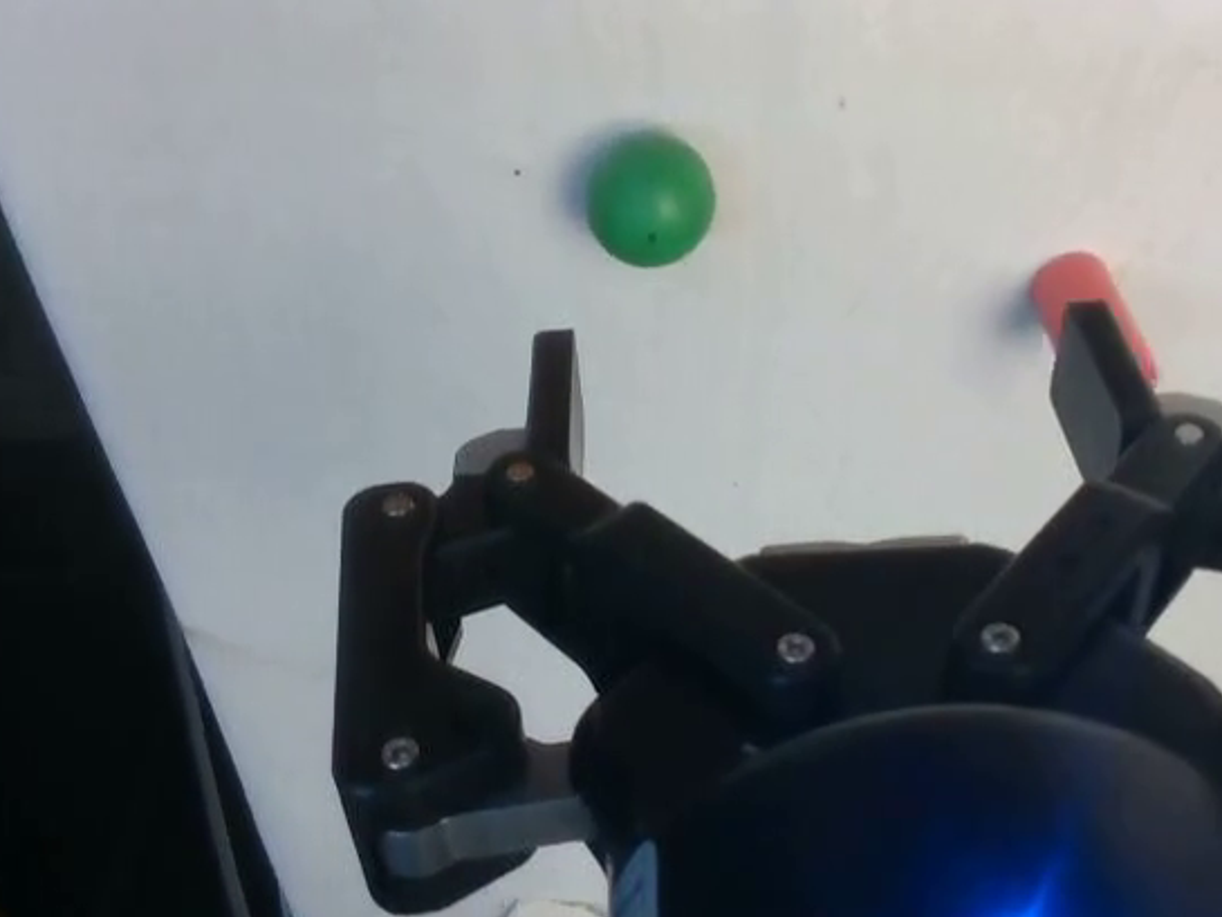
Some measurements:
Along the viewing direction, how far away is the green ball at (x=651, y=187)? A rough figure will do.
I'd estimate 443 millimetres.

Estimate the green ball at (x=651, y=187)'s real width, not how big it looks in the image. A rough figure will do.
42 millimetres

